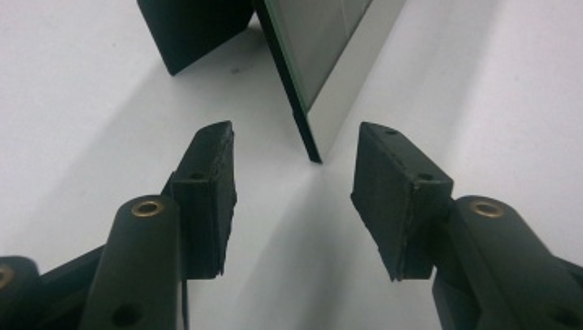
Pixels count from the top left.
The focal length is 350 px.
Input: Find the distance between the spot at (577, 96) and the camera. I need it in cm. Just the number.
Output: 15.0
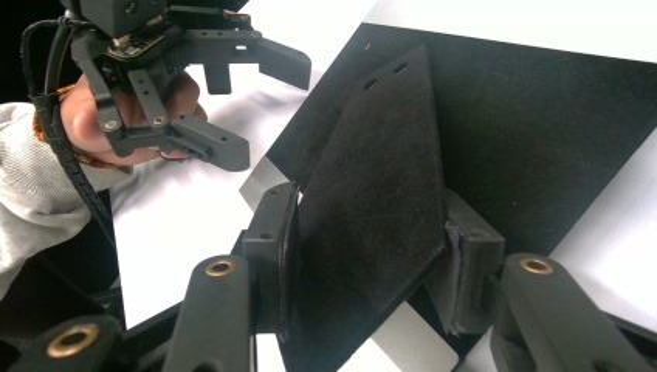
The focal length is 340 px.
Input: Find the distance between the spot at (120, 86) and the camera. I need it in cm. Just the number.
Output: 19.8
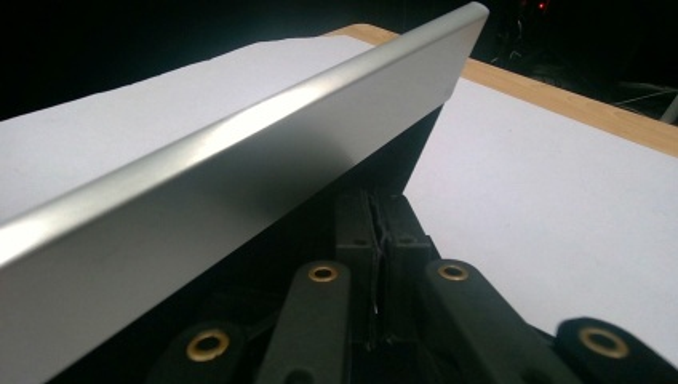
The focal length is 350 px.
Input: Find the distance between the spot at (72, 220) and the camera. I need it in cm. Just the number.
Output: 4.9
